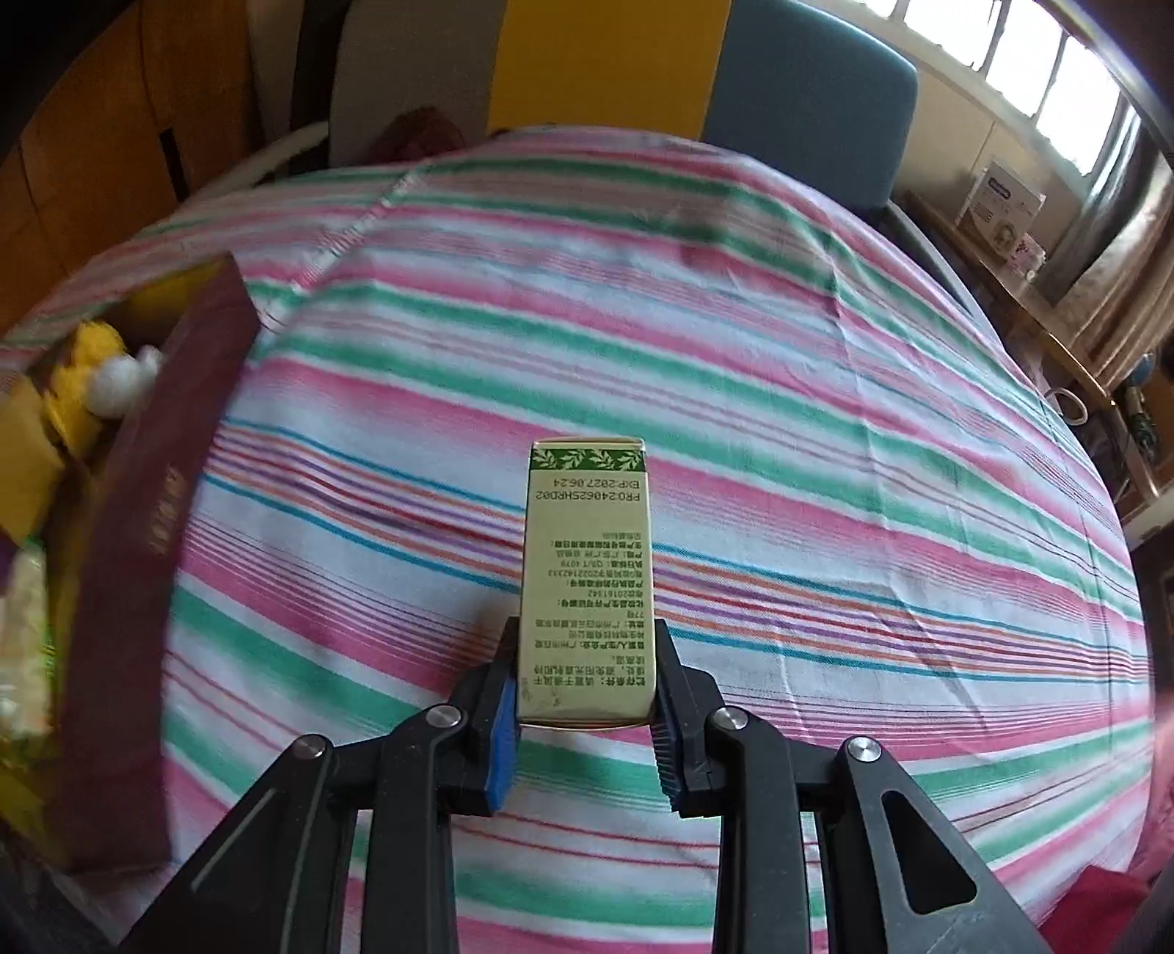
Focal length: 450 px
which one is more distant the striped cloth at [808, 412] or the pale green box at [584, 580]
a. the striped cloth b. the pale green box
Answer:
a. the striped cloth
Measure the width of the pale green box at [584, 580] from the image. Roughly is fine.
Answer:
0.03 meters
